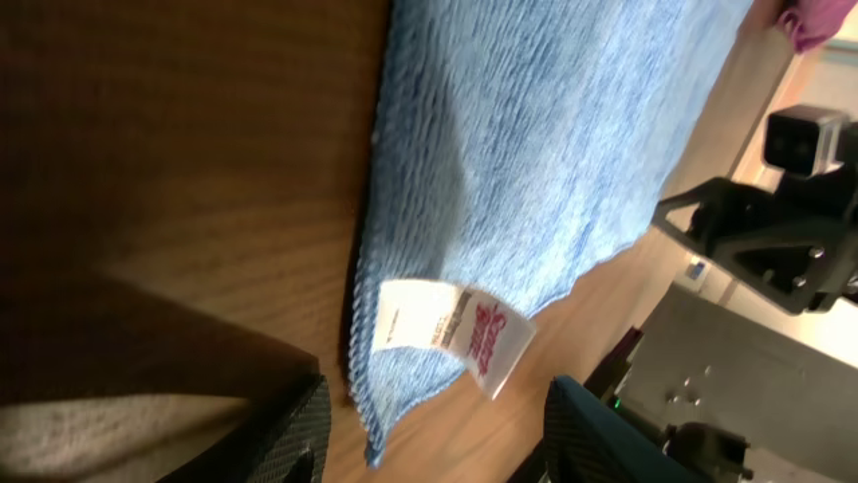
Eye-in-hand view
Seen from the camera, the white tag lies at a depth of 4 inches.
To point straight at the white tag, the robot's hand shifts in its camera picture up.
